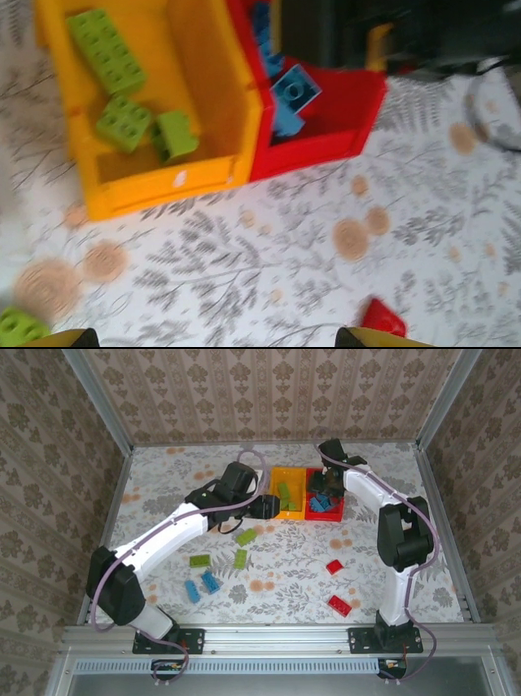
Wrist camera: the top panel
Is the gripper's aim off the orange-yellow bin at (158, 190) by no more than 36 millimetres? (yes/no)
No.
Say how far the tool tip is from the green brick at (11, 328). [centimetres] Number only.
18.3
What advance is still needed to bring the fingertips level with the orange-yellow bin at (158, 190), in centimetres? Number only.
16.8
